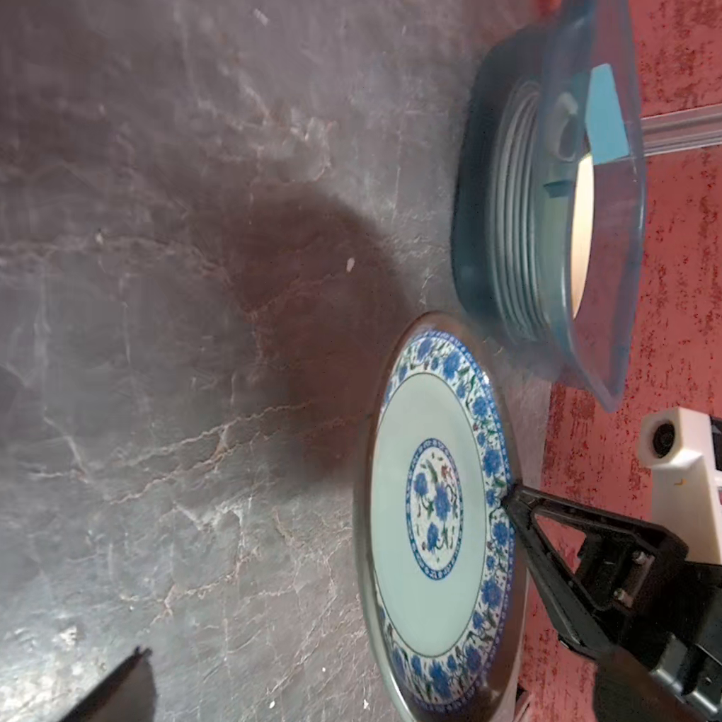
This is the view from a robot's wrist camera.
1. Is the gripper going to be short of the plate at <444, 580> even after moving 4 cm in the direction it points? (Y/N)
Y
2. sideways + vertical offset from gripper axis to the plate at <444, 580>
right 3.0 cm and down 6.2 cm
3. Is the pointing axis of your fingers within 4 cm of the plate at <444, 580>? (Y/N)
N
